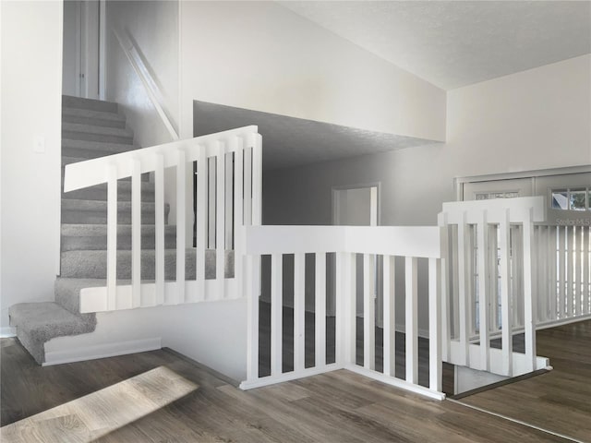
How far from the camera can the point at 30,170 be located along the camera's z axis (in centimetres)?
324

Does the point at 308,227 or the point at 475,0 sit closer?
the point at 308,227

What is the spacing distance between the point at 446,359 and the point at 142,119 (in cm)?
338

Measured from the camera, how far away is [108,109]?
5480 millimetres

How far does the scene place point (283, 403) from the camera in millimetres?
2014

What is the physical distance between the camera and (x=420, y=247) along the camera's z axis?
7.09 ft

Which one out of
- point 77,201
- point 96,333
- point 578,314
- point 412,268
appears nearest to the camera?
point 412,268

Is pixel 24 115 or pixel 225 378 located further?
pixel 24 115

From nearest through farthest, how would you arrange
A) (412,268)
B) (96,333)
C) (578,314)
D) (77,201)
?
(412,268), (96,333), (77,201), (578,314)

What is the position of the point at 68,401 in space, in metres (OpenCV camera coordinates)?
(-0.94, 0.75, 2.07)

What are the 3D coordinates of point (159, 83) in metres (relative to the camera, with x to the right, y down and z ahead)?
(-1.16, -1.17, 4.22)

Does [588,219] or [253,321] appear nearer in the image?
[253,321]

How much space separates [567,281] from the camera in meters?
4.39

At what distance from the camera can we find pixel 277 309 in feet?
7.59

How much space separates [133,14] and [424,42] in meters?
2.95

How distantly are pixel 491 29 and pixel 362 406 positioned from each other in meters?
3.46

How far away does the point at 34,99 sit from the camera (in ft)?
10.8

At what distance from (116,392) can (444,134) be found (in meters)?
4.66

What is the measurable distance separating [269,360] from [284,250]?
9.96ft

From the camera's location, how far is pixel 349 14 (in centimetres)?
430

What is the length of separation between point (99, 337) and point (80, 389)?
61 cm

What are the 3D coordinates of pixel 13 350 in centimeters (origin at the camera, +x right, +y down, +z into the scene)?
(-162, 74, 286)

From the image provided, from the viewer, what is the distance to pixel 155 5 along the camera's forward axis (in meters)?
4.37
